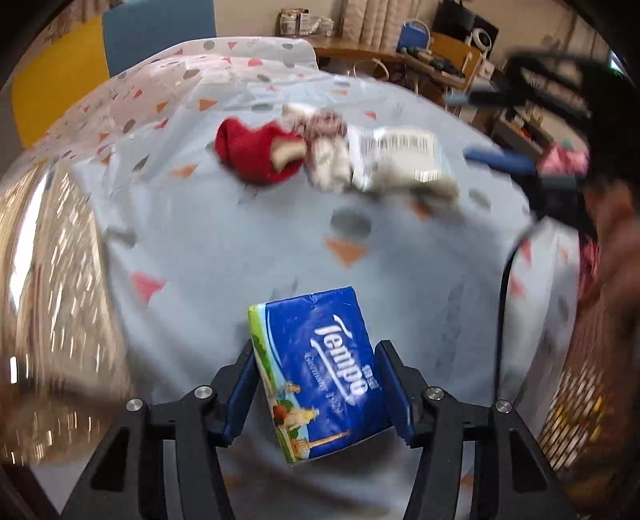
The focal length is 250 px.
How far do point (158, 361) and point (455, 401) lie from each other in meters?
0.15

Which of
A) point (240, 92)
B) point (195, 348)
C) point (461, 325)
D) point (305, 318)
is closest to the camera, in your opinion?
point (305, 318)

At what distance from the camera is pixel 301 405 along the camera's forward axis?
85 mm

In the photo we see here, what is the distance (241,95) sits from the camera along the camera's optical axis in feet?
0.91

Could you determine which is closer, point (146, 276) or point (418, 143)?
point (146, 276)

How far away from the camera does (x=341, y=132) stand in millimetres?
205

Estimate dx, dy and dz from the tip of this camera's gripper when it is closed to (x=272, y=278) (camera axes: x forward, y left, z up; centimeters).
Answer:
(2.7, 2.9, 3.6)

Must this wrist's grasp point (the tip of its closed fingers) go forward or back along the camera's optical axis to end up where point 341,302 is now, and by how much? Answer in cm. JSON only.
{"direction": "back", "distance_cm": 2.1}

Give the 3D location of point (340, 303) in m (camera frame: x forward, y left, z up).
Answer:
(0.110, -0.010, -0.011)

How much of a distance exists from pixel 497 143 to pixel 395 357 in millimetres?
2606

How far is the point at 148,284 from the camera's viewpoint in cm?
14.1

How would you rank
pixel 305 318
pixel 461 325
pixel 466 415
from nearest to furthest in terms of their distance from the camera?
pixel 466 415 < pixel 305 318 < pixel 461 325

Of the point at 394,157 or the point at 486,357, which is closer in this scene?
the point at 486,357

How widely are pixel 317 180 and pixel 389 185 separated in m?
0.06

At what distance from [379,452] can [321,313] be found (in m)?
0.09

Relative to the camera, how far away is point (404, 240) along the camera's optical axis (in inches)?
7.17

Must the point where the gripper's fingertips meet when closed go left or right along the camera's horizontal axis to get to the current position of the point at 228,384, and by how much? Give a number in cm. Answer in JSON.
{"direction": "left", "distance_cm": 3.2}

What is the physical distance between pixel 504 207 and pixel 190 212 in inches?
13.46

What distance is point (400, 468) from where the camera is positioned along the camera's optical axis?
0.336ft

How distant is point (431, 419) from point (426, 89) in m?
2.05

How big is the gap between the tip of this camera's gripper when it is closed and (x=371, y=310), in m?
0.04

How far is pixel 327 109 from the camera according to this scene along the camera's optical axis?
289 mm

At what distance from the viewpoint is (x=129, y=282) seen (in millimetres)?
135

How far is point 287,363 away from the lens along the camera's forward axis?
3.59 inches

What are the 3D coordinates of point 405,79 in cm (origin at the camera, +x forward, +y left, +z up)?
(112.7, -57.1, 130.0)

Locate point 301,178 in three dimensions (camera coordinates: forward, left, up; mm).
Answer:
(208, 15, 91)
